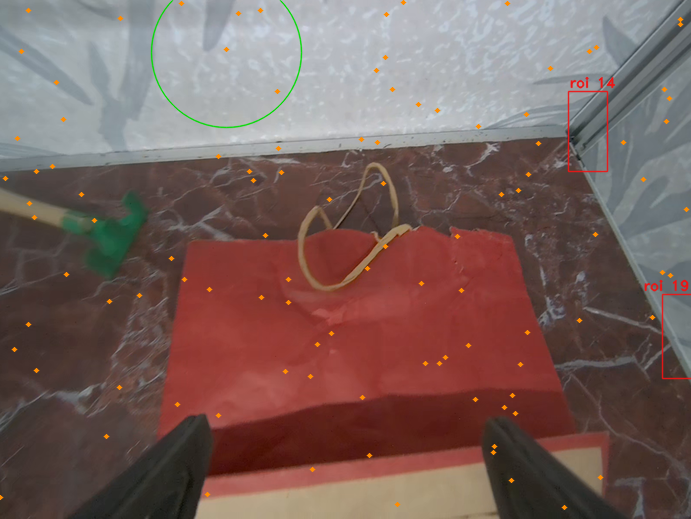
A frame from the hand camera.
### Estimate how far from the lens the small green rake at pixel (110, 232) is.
27.8 centimetres

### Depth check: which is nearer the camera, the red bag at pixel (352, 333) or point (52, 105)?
the red bag at pixel (352, 333)

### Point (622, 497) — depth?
24.1 centimetres

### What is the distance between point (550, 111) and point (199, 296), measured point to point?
47.8 centimetres

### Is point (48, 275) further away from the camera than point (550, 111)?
no

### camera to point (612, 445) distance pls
25.5 centimetres

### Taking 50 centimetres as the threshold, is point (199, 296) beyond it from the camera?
no

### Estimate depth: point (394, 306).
25.7 centimetres

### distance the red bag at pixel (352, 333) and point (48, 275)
28.5 centimetres

